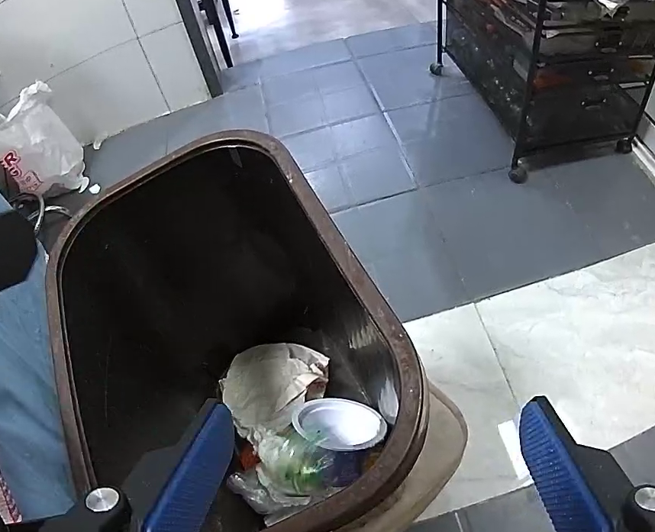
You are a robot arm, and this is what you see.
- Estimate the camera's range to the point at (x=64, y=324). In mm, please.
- About 298 mm.
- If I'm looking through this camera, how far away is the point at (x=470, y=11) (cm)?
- About 95.6 cm.
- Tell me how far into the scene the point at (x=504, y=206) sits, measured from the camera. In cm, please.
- About 93.4 cm.
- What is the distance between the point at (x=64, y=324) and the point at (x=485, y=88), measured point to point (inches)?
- About 42.0 in.
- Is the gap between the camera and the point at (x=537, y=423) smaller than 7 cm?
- No.
